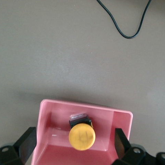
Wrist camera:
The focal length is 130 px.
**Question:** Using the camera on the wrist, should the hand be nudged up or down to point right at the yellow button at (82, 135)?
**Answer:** Down.

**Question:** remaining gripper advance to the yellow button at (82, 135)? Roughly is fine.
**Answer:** About 3 centimetres.

